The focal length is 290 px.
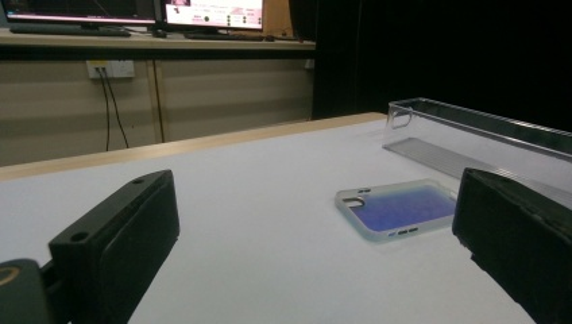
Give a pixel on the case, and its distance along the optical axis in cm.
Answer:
[401,208], 31.6 cm

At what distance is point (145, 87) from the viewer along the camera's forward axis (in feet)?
4.370

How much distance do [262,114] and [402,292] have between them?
5.436 ft

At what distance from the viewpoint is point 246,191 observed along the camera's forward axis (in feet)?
1.080

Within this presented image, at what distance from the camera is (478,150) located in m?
0.361

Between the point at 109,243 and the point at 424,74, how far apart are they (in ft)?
4.277

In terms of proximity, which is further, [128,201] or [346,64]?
[346,64]

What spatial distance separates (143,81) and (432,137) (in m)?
1.293

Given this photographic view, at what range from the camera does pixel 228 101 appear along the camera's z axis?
1.631 m

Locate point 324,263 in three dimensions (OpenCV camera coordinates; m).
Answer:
(0.031, 0.082, 0.237)

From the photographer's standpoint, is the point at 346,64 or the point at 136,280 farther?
the point at 346,64

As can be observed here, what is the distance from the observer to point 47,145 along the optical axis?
1183mm

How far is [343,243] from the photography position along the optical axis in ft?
0.856

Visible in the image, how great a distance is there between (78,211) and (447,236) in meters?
0.352

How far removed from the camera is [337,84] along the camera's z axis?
149.0 cm

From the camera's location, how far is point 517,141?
32.6cm

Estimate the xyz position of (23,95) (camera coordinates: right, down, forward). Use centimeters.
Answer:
(-97.7, -24.9, 108.0)

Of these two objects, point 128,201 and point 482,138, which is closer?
point 128,201
